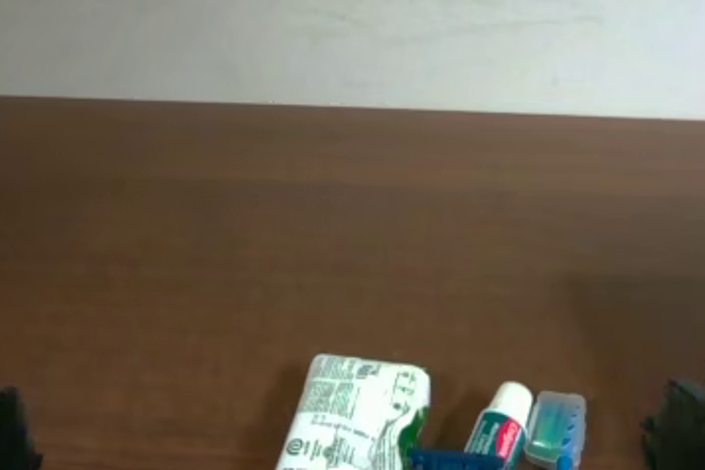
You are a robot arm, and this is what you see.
Question: Does the toothbrush at x=549, y=431 appear on the right-hand side relative to the gripper? Format: JSON
Answer: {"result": true}

Question: Distance from the jaw tips to the toothbrush at x=549, y=431 along the approach axis, in cm? Roughly is fine. Format: JSON
Answer: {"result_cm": 14}

